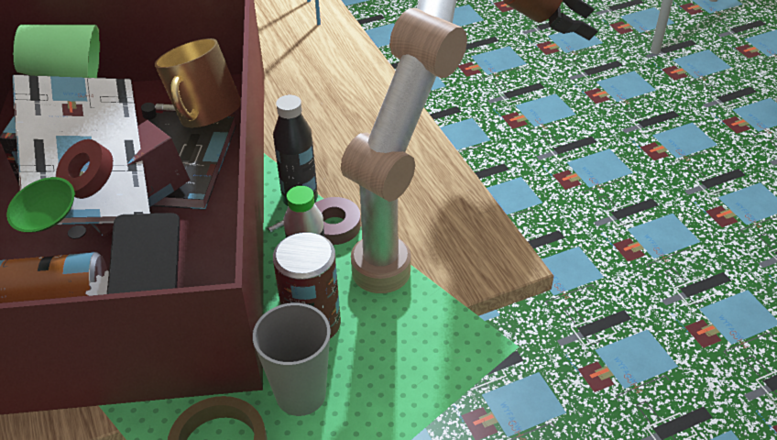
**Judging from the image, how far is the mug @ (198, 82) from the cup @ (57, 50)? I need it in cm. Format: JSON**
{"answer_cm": 18.8}

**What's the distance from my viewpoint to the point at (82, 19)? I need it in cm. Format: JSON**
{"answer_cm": 123.6}

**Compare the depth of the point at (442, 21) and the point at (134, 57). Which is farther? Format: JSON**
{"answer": "point at (134, 57)"}

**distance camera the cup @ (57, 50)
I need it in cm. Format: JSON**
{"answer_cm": 111.8}

